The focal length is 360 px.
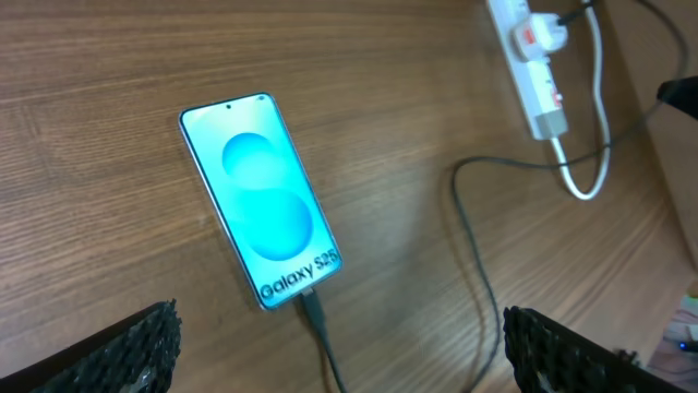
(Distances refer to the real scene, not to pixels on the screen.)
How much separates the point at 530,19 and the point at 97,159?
1.525 ft

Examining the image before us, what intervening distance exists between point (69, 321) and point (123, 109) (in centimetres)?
12.6

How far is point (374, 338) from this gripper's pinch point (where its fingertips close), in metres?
0.207

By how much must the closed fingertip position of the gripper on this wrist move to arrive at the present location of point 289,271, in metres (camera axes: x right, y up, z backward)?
(-0.041, -0.018, -0.154)

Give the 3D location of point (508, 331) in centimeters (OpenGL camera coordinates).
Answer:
(4.6, -3.9, -10.1)

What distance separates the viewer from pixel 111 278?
201 millimetres

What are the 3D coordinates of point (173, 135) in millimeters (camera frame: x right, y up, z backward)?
(-116, 41, -232)

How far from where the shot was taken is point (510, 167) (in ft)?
1.398

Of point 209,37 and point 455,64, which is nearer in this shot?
point 209,37

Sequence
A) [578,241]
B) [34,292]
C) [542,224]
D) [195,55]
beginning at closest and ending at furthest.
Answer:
[34,292], [195,55], [542,224], [578,241]

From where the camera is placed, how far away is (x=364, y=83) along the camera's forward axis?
32.7 centimetres

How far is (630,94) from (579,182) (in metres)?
0.326

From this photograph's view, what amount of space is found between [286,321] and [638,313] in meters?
0.578

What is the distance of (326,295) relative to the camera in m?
0.270

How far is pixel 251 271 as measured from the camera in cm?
23.6

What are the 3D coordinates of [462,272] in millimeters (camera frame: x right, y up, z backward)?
(113, -75, -351)

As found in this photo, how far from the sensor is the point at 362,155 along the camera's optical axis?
312 millimetres

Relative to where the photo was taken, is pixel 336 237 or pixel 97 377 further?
pixel 336 237

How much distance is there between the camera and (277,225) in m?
0.250

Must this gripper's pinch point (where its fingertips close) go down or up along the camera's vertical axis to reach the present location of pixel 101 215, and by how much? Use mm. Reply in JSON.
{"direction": "up", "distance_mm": 23}

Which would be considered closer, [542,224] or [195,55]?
[195,55]

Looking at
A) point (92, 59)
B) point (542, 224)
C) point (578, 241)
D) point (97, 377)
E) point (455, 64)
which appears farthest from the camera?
point (578, 241)

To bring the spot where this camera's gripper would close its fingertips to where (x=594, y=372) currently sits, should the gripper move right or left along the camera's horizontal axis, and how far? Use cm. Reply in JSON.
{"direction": "right", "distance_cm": 4.7}

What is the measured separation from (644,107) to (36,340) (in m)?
0.941

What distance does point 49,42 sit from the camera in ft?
0.675

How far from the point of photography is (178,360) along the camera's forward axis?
0.693 ft

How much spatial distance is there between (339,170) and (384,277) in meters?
0.098
